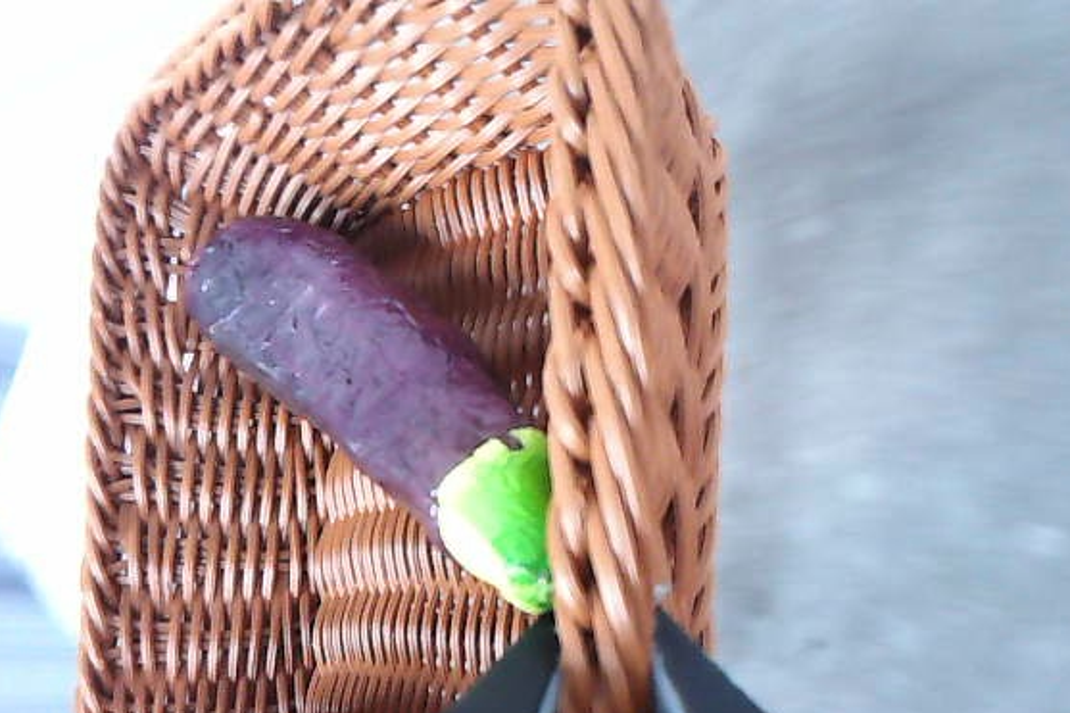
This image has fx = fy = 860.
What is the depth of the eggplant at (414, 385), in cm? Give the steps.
Actual span ≈ 3.8 cm
Edge pixels: (352, 457), (460, 334)
Span in pixels = √((460 − 352)² + (457 − 334)²) = 164 px
Depth = focal length × actual span ÷ span in pixels = 860 × 3.8 ÷ 164 = 19.9 cm
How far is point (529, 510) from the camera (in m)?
0.165
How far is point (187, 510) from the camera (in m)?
0.247
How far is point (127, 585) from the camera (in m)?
0.235
